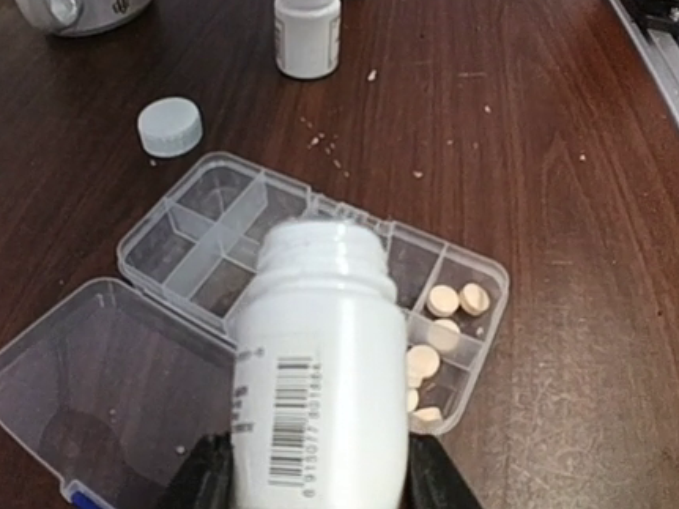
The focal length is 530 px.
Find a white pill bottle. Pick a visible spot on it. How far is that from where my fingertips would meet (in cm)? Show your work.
Where the fingertips would meet: at (318, 463), depth ≈ 9.3 cm
White pill bottle: at (320, 435), depth ≈ 7.5 cm
Ahead = object depth - fingertip depth = 7.5 - 9.3 = -1.8 cm
Right of the fingertips ≈ 0.0 cm
Down from the fingertips ≈ -1.5 cm
Total distance = sqrt(ahead^2 + right^2 + down^2) = sqrt((-1.8)^2 + 0.0^2 + (-1.5)^2) = 2.3 cm
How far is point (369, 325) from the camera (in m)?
0.086
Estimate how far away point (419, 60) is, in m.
0.293
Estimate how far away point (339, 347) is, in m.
0.083
